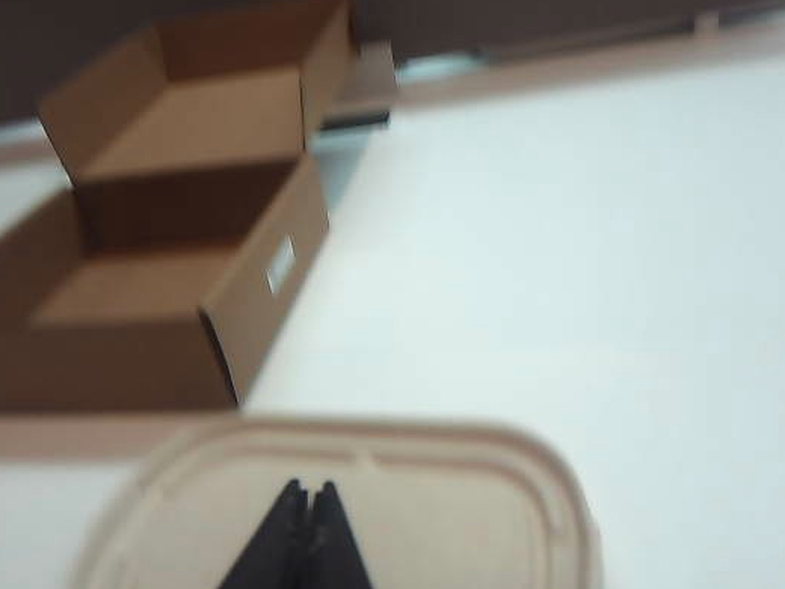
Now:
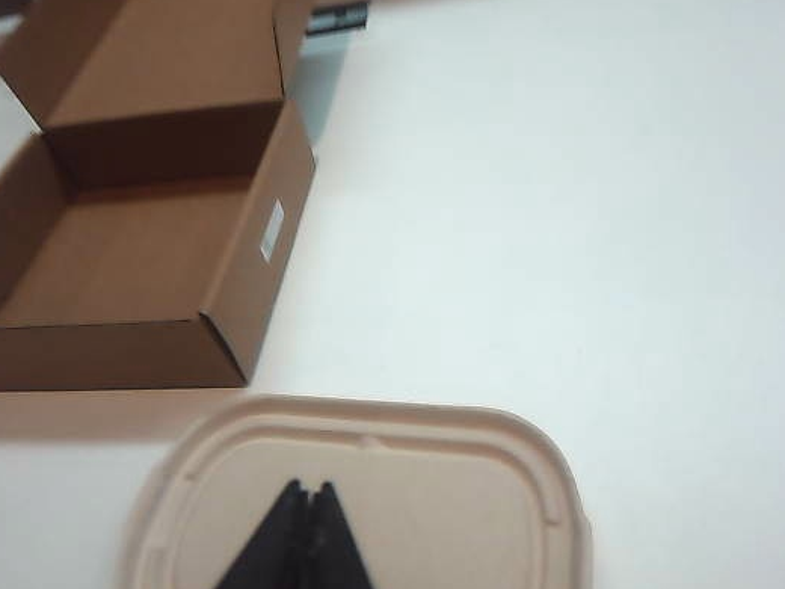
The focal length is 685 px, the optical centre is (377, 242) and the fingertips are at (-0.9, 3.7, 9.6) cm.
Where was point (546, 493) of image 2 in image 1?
[551, 505]
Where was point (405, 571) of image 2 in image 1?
[404, 577]
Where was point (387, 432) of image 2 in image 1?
[386, 450]
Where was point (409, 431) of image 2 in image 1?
[410, 448]
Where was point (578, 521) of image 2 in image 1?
[586, 528]
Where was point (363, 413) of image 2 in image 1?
[362, 430]
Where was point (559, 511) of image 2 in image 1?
[564, 521]
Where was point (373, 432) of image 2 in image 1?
[372, 449]
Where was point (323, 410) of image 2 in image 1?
[321, 428]
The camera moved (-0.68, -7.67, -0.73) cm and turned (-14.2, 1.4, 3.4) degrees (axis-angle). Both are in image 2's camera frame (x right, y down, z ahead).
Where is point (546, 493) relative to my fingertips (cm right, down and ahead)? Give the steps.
In image 1: (551, 505)
Lens distortion: small
Without the rotation = (551, 505) rotated by (14.2, -1.4, -3.4) degrees = (533, 313)
Disparity in y = 313 - 493 = -180 px
Pixels from centre = 313 - 242 = 71 px
Depth = (focal length * move down - pixels from centre * move ahead) / disparity = (685 * (-7.67) - 71 * (-0.73)) / (-180) = (-5253.95 - (-51.83)) / (-180) = -5202.12 / (-180) = 28.9 cm
Right of the camera = (x - centre x) * depth / focal length = (546 - 377) * 28.9 / 685 = 7.1 cm
Down from the camera = (y - centre y) * depth / focal length = (493 - 242) * 28.9 / 685 = 10.6 cm
From the fingertips = (right, down, depth) - fingertips = (7.1, 10.6, 28.9) - (-0.9, 3.7, 9.6) = (8.0, 6.9, 19.3) cm
Would the fingertips close on that exact spot? no
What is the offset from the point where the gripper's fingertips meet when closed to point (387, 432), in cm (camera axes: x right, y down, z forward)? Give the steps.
In image 1: (386, 450)
Lens distortion: small
Without the rotation = (386, 450) rotated by (14.2, -1.4, -3.4) degrees = (376, 274)
Disparity in y = 274 - 432 = -158 px
Pixels from centre = 274 - 242 = 32 px
Depth = (focal length * move down - pixels from centre * move ahead) / disparity = (685 * (-7.67) - 32 * (-0.73)) / (-158) = (-5253.95 - (-23.36)) / (-158) = -5230.59 / (-158) = 33.1 cm
Right of the camera = (x - centre x) * depth / focal length = (387 - 377) * 33.1 / 685 = 0.5 cm
Down from the camera = (y - centre y) * depth / focal length = (432 - 242) * 33.1 / 685 = 9.2 cm
From the fingertips = (right, down, depth) - fingertips = (0.5, 9.2, 33.1) - (-0.9, 3.7, 9.6) = (1.4, 5.5, 23.5) cm
Would the fingertips close on that exact spot? no
